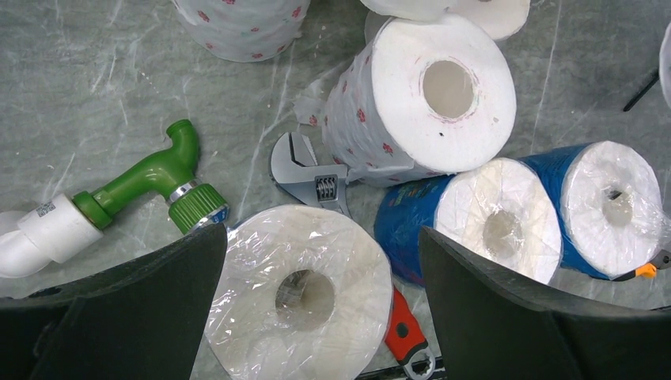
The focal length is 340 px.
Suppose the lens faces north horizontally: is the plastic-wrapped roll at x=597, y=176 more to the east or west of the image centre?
east
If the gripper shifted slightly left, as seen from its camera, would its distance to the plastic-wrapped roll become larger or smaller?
larger
